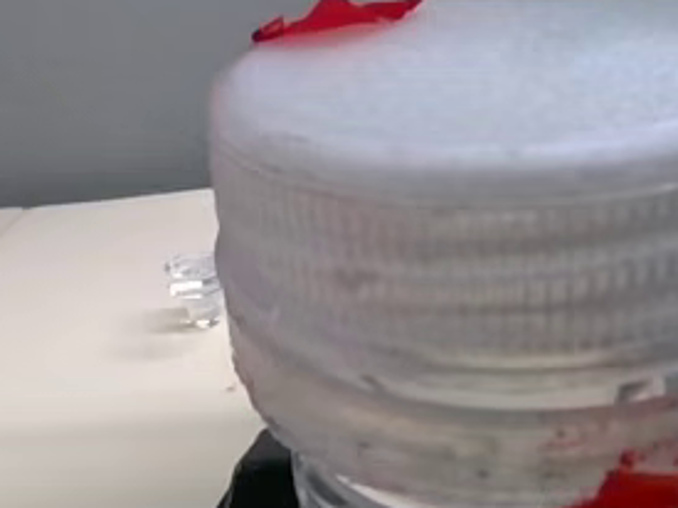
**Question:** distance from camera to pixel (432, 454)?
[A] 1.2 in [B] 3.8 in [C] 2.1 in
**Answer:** C

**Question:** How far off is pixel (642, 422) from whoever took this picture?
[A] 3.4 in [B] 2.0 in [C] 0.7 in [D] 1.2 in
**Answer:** B

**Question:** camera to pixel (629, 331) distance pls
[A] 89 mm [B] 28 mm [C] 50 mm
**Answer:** C

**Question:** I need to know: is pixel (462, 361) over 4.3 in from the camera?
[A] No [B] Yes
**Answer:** A

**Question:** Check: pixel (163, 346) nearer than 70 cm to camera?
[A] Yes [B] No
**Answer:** A

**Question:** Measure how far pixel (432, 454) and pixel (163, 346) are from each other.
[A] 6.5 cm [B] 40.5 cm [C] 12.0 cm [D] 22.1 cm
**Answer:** B

